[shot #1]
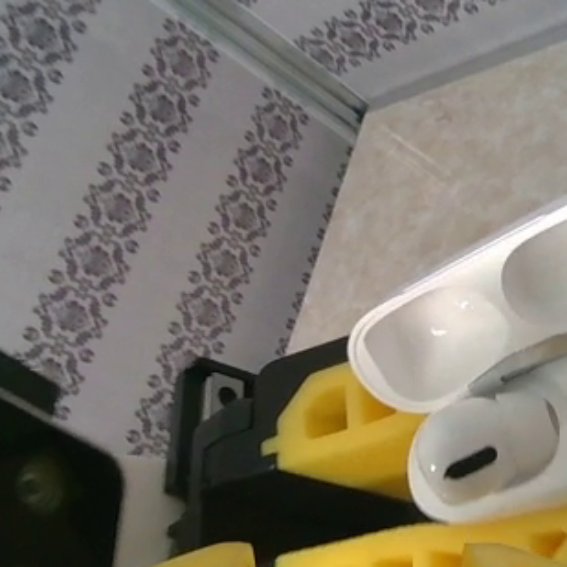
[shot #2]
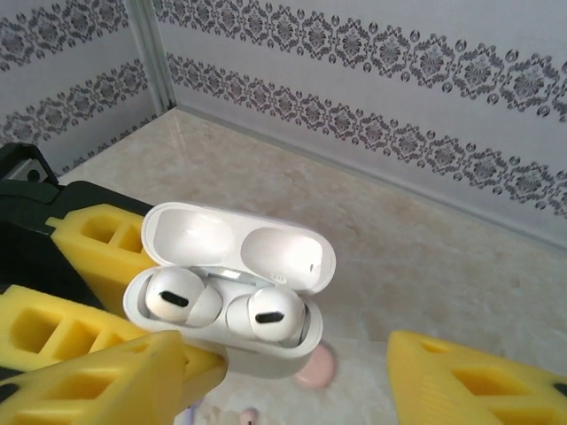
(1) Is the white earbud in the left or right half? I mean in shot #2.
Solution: Left
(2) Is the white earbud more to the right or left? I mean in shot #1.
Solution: Right
